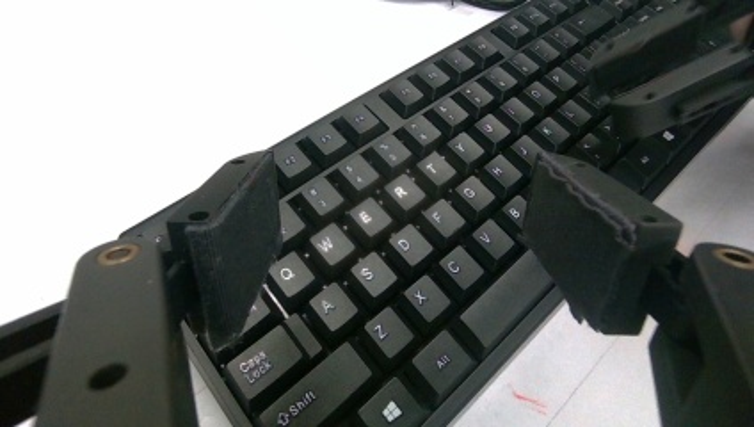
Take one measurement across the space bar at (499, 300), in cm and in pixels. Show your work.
Real size ≈ 1.6 cm
Edge pixels: (488, 289), (518, 319)
Size in pixels = √((518 − 488)² + (319 − 289)²) = 42 px
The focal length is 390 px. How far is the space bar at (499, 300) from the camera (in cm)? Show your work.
Distance = focal length × real size ÷ size in pixels = 390 × 1.6 ÷ 42 = 14.9 cm
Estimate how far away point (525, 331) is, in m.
0.146
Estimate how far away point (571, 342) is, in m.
0.159
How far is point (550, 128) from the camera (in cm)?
18.5
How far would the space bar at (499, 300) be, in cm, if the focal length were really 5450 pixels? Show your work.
Distance = focal length × real size ÷ size in pixels = 5450 × 1.6 ÷ 42 = 207.6 cm
